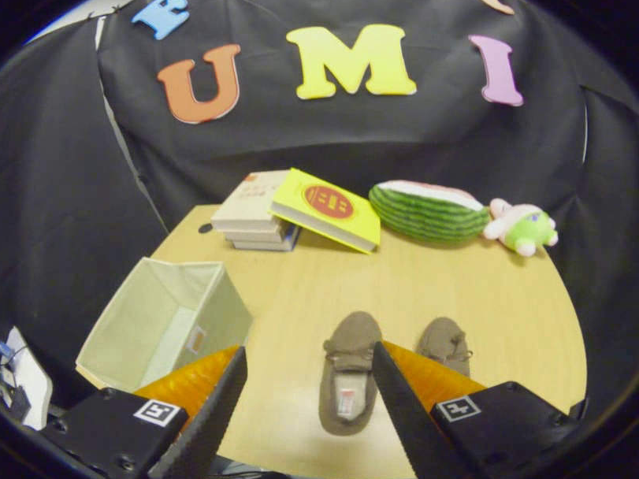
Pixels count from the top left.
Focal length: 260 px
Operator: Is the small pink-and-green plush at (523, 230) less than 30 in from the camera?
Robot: yes
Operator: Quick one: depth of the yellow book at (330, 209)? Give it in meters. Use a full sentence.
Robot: The distance between the lens and the yellow book at (330, 209) is 0.610 m.
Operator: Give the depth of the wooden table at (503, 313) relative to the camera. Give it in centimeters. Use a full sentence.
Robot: Seen from the camera, the wooden table at (503, 313) lies at a depth of 40.5 cm.
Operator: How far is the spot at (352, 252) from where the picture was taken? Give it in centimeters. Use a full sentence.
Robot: From the lens, the spot at (352, 252) is about 62.8 cm away.
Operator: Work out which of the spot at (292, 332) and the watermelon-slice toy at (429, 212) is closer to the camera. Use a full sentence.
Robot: Of the watermelon-slice toy at (429, 212) and the spot at (292, 332), the one nearer the lens is the spot at (292, 332).
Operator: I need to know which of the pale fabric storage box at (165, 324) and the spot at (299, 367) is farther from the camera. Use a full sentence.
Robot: Ranking the pale fabric storage box at (165, 324) and the spot at (299, 367) by depth, the farther comes out as the pale fabric storage box at (165, 324).
